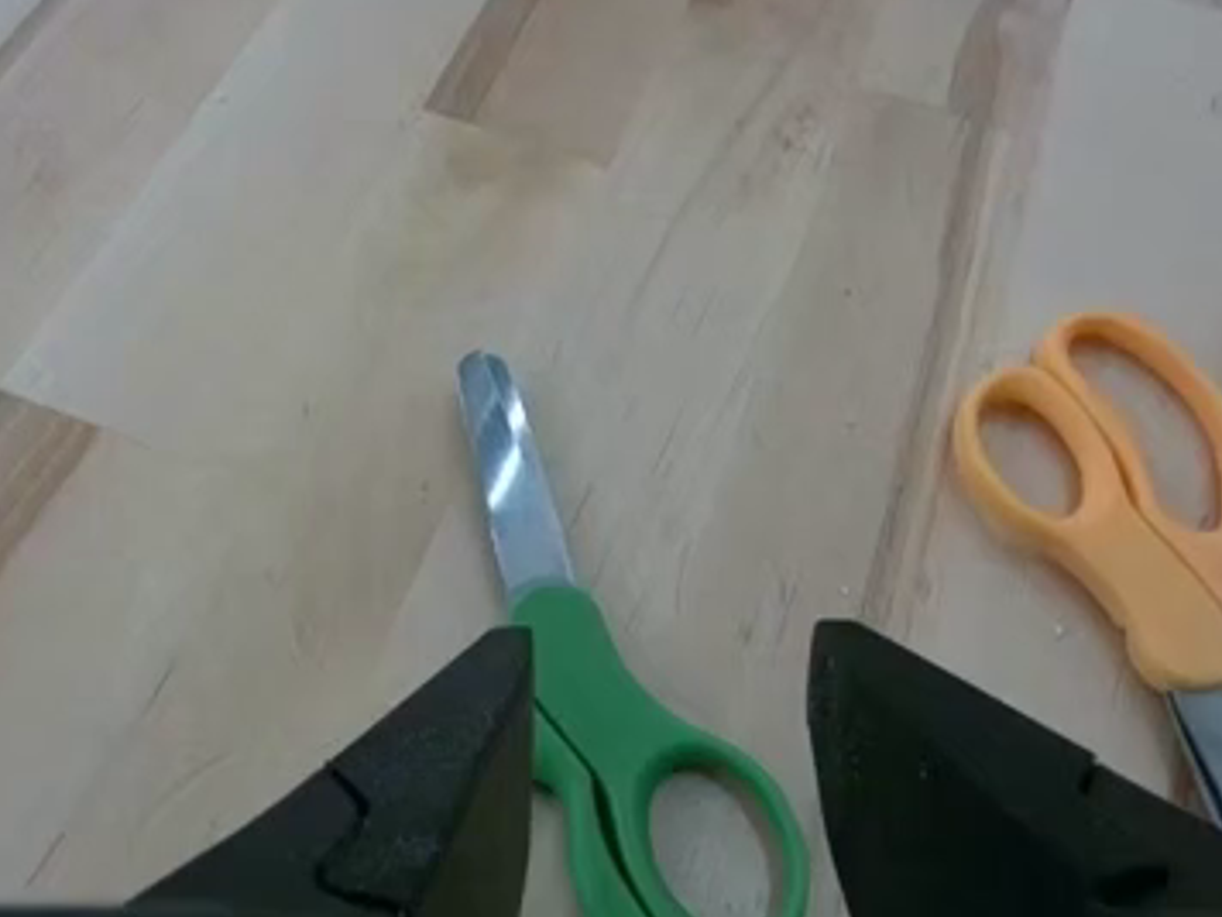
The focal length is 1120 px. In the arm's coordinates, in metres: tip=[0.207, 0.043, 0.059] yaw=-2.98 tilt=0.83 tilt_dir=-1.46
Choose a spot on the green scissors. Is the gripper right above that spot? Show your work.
Green scissors: pixel (633, 774)
Where the gripper would land: (614, 812)
Offset right in the picture ≈ 0.003 m
Offset up in the picture ≈ 0.006 m
Picture right, in the arm's axes = (cos(yaw), sin(yaw)) = (cos(-2.98), sin(-2.98)) = (-0.987, -0.161)
Picture up, in the arm's axes = (-sin(yaw), cos(yaw)) = (0.161, -0.987)
Move = offset right × picture right + offset up × picture up = 0.003 × (-0.987, -0.161) + 0.006 × (0.161, -0.987) = (-0.002, -0.006) m
Goal = tip + move = (0.207, 0.043) + (-0.002, -0.006) = (0.205, 0.037) m
Distance to move = √((-0.002)² + (-0.006)²) = 0.006 m
Lined up (within 0.02 m)? 0.006 < 0.02, so yes
